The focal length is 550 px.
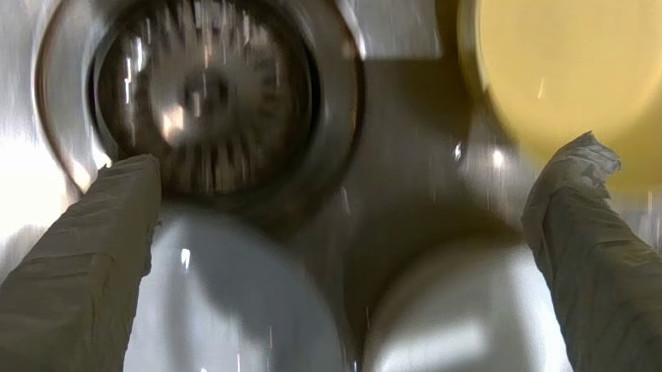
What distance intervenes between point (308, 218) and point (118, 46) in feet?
0.306

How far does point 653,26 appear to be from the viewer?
222 mm

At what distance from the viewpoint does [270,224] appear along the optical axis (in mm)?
213

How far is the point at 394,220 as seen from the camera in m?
0.224

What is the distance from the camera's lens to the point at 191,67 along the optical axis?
19.6 cm

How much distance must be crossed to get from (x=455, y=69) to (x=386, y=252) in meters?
0.077

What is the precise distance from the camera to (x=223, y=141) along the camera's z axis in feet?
0.669

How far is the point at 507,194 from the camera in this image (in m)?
0.231

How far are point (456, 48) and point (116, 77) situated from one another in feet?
0.413

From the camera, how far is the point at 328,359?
229 mm

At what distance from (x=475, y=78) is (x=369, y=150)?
4.7cm

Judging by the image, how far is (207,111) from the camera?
201mm

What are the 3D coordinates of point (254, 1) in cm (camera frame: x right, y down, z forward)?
(-2.7, -6.4, 19.5)

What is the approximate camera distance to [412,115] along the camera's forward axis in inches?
8.58

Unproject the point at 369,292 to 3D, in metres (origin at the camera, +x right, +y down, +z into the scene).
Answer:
(0.016, 0.044, 0.228)

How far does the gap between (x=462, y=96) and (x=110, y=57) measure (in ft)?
0.433

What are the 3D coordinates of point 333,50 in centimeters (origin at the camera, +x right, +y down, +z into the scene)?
(0.0, -4.9, 20.3)

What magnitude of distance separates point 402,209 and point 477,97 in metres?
0.051
